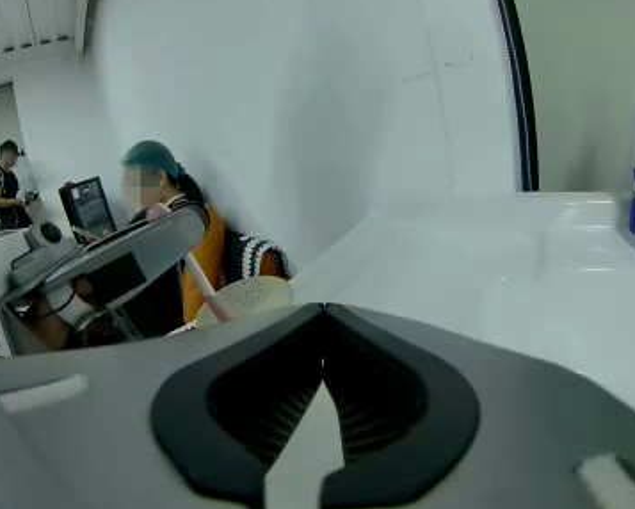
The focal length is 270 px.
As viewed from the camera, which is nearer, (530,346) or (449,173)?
(530,346)

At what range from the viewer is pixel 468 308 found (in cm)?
30.2

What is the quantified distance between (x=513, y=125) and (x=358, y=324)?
0.377 meters

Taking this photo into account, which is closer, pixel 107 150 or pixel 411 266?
pixel 411 266

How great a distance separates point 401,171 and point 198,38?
0.753m

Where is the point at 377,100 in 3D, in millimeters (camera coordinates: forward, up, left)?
(395, 257, -103)

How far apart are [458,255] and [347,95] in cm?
33.4

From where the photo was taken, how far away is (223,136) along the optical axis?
75.5 centimetres

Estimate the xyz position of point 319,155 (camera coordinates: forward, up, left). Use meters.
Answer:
(0.550, 0.211, -0.003)

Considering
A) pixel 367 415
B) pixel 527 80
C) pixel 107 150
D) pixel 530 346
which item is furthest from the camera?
pixel 107 150

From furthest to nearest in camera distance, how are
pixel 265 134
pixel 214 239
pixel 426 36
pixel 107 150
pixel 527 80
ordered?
1. pixel 107 150
2. pixel 214 239
3. pixel 265 134
4. pixel 527 80
5. pixel 426 36

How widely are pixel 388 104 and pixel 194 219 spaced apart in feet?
1.224

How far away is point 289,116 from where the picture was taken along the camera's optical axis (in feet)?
1.794

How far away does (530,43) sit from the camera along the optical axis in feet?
0.953

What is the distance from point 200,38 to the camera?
24.14 inches

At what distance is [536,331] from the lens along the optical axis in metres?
0.239

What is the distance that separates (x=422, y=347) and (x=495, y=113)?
36.9 cm

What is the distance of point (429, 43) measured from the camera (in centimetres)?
28.8

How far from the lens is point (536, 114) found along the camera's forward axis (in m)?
0.355

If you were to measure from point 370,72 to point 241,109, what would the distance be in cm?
41.4

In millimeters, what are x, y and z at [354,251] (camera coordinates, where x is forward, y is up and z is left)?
(439, 3, -60)

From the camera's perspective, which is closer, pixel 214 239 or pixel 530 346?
pixel 530 346

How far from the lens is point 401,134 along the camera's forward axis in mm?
403
